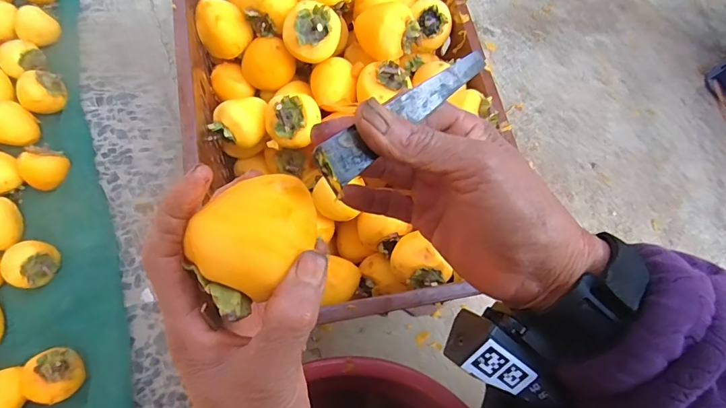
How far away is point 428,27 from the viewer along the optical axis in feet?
1.667

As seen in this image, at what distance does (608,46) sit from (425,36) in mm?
564

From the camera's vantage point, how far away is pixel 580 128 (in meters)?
0.780

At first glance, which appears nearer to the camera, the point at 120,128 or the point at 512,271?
the point at 512,271

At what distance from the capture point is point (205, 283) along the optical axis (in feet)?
0.614

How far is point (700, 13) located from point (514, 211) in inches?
46.59

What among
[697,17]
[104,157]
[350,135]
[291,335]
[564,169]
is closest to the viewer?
[291,335]

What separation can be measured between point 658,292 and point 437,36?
40.4 cm

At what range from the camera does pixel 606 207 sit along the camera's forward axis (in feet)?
2.404

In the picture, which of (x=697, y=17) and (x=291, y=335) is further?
(x=697, y=17)

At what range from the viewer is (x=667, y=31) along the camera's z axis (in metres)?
0.955

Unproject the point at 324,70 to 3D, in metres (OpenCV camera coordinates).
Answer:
(-0.045, -0.157, 0.498)

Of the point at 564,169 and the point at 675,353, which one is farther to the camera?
the point at 564,169

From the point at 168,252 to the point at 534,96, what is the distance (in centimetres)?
74.9

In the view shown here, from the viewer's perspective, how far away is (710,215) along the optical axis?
0.777m

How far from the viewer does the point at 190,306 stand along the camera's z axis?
0.650 feet

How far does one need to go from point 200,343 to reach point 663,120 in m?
0.954

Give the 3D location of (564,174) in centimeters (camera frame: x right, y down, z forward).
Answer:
(34.6, -5.0, 72.6)

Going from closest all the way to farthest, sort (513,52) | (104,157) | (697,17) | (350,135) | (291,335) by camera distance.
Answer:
1. (291,335)
2. (350,135)
3. (104,157)
4. (513,52)
5. (697,17)

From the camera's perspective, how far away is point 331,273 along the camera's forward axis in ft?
1.494

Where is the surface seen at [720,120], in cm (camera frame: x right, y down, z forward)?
(76.1, -17.7, 89.9)

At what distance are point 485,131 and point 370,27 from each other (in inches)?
11.91

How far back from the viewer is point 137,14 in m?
0.705
